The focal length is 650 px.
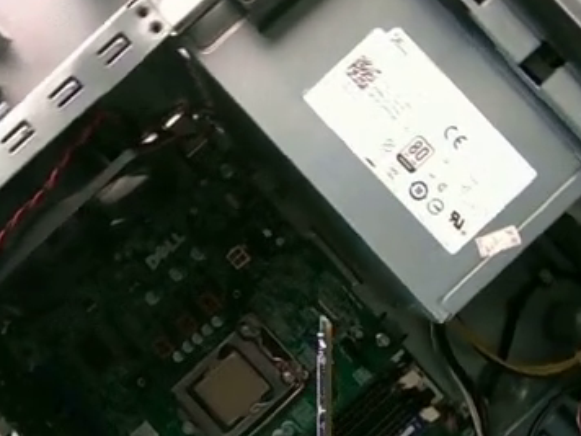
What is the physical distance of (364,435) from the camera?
0.352m

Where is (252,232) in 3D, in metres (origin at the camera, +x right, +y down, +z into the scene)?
(-0.022, 0.009, 0.373)

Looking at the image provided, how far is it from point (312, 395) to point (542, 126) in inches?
7.98

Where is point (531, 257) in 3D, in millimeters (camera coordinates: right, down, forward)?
(142, 23, 382)

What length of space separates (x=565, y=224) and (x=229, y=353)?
7.69 inches

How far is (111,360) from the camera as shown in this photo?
366 mm

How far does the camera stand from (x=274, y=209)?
0.375m

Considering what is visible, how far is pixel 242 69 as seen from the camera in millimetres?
235

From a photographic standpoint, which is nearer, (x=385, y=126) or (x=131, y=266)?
(x=385, y=126)

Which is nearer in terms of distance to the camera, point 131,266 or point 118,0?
point 131,266

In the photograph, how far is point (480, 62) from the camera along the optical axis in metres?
0.235

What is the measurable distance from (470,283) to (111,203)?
0.156 meters

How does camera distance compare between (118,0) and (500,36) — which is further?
(118,0)

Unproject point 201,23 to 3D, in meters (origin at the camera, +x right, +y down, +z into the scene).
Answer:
(-0.032, -0.069, 0.236)

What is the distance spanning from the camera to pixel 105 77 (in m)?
0.222

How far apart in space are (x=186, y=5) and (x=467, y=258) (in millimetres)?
130

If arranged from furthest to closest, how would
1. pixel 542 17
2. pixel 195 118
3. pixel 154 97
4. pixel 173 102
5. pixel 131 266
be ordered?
pixel 131 266 > pixel 195 118 > pixel 173 102 > pixel 154 97 > pixel 542 17

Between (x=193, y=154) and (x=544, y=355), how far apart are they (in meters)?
0.233

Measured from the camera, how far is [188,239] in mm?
373

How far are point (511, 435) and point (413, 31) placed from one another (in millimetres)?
248

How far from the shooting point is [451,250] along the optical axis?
230mm

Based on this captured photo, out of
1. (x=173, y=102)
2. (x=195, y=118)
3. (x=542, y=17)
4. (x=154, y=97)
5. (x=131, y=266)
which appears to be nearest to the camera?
(x=542, y=17)

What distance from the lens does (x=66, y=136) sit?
0.741ft
